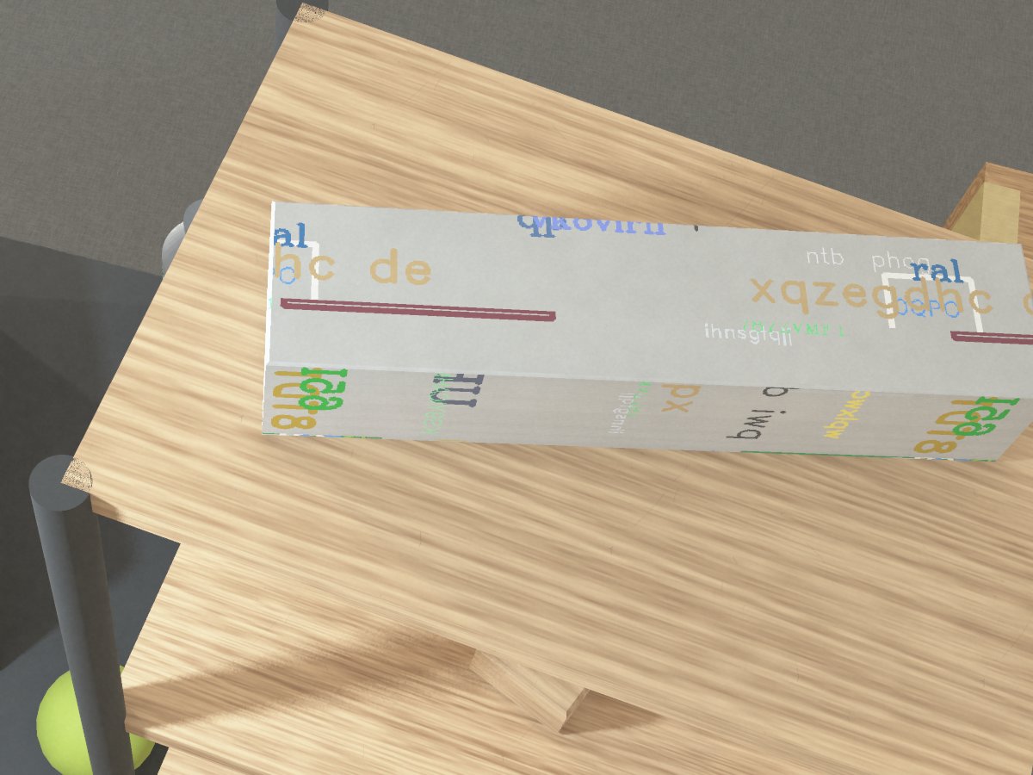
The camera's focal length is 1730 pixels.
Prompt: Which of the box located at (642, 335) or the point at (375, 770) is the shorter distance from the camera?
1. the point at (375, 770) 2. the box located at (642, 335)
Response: 2

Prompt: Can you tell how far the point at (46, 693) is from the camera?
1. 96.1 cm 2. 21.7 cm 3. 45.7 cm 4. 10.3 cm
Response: 1

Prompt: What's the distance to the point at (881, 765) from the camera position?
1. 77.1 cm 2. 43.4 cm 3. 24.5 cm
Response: 2

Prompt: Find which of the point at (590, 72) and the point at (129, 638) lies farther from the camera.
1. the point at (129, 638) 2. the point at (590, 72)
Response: 2

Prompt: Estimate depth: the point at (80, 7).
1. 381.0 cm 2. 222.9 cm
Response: 2

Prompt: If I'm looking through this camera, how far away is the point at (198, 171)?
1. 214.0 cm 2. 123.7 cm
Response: 1

